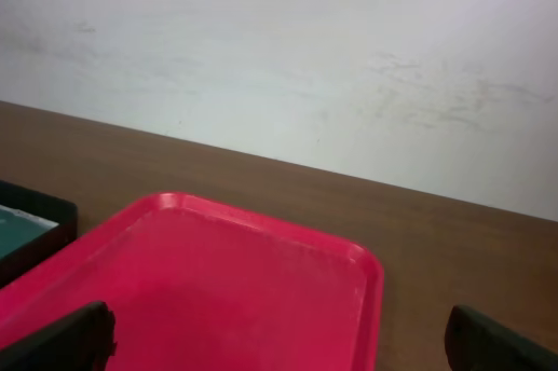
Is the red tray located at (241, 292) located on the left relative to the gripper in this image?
yes
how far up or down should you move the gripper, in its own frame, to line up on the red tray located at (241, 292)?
6.2 inches down
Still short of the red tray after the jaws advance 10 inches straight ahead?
no
